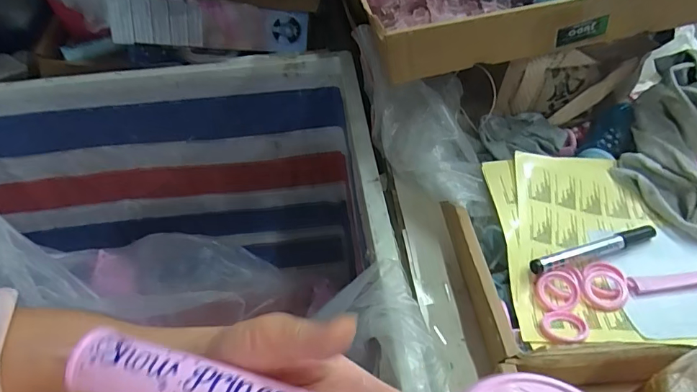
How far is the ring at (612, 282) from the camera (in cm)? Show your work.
Edge pixels: (605, 262), (605, 311)
Physical size across the view ~ 4.6 cm
Apparent size = 311 - 262 = 49 px
Focal length ~ 440 px
Depth = focal length * physical size / apparent size = 440 * 4.6 / 49 = 41.3 cm
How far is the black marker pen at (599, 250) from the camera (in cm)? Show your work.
Edge pixels: (530, 269), (655, 230)
Physical size across the view ~ 12.8 cm
Apparent size = sqrt((655 - 530)**2 + (269 - 230)**2) = 131 px
Depth = focal length * physical size / apparent size = 440 * 12.8 / 131 = 43.0 cm
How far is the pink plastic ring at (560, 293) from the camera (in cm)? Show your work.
Edge pixels: (534, 290), (580, 291)
Physical size across the view ~ 4.3 cm
Apparent size = sqrt((580 - 534)**2 + (291 - 290)**2) = 46 px
Depth = focal length * physical size / apparent size = 440 * 4.3 / 46 = 41.1 cm
